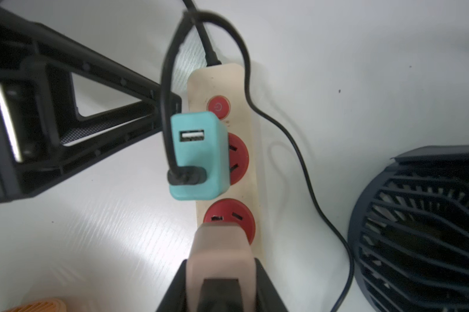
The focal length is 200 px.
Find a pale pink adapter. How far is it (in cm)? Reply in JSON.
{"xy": [220, 254], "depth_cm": 7.2}
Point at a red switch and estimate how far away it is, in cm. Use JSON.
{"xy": [219, 107], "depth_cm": 14.2}
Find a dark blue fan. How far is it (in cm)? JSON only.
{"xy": [427, 245], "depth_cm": 10.9}
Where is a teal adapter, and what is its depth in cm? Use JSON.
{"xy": [199, 157], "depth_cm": 9.1}
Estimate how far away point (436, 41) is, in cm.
15.8
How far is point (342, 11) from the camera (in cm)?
17.0
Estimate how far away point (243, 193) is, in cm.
13.7
